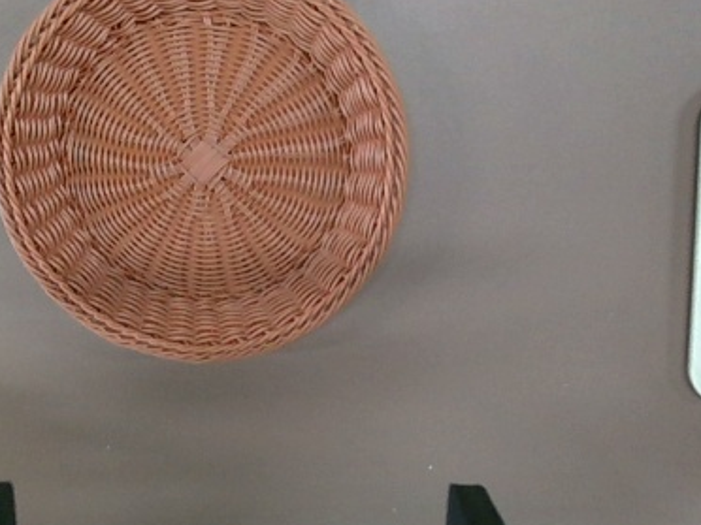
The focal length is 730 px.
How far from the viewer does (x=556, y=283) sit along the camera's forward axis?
1.990 feet

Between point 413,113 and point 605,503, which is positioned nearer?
point 413,113

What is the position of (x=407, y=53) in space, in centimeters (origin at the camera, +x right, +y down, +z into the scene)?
(4.3, -15.8, 55.7)

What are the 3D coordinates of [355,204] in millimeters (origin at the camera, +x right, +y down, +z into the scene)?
(3, -44, 551)

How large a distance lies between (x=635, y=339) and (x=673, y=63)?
22.1cm

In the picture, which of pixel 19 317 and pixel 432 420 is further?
pixel 432 420

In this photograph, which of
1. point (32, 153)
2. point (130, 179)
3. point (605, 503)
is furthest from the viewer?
point (605, 503)

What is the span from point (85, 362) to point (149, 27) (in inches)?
10.74

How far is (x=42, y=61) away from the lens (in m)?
0.49

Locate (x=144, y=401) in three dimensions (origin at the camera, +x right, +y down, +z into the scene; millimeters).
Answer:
(-173, 117, 600)

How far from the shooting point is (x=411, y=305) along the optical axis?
0.60m

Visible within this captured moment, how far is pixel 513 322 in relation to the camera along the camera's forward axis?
0.61 metres

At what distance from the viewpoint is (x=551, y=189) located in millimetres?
590

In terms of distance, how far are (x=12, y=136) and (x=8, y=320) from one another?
16.5 centimetres

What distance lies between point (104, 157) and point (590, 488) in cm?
49.3

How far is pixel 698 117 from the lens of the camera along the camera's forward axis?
1.925ft

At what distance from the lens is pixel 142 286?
1.836ft

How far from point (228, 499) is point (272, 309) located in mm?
189

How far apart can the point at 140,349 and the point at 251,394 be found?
0.381 feet

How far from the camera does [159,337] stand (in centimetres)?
53.4

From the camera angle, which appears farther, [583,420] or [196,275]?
[583,420]

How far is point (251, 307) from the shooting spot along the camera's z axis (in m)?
0.56

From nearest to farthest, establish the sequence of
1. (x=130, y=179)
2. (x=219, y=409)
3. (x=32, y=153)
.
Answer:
(x=32, y=153) < (x=130, y=179) < (x=219, y=409)
